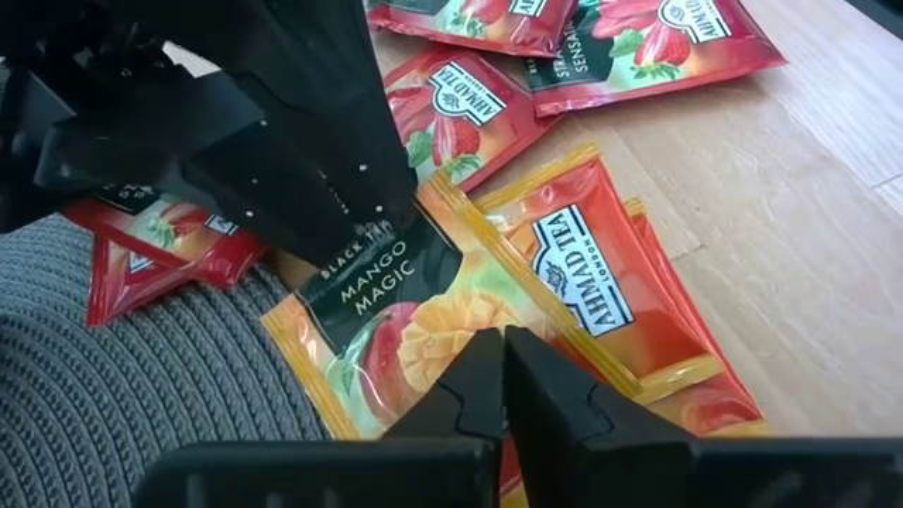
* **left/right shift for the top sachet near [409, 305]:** Left: 2 centimetres.
